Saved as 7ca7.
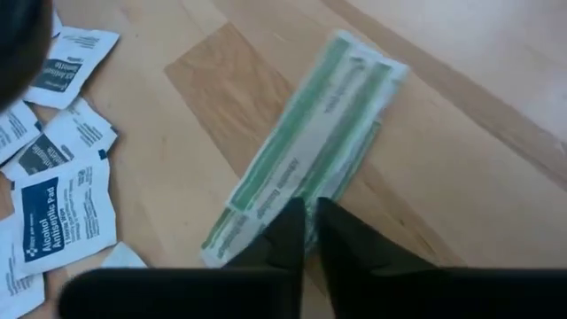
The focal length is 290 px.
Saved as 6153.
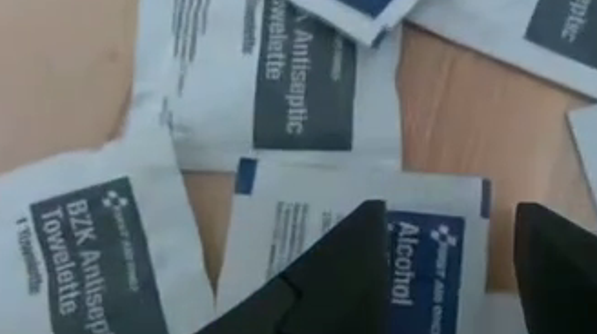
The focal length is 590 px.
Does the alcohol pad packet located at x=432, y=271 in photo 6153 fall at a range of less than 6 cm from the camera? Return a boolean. False
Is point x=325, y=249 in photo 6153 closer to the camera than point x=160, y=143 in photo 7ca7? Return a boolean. True
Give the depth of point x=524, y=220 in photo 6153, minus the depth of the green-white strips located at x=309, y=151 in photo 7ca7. -2.5 cm.
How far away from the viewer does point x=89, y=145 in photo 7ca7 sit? 14.6 cm.
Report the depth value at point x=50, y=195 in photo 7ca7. 13.8 cm.
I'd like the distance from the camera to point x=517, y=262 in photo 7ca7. 9.3 cm.
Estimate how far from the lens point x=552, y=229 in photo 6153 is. 8.8 cm.
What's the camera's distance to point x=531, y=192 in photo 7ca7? 10.0 cm.
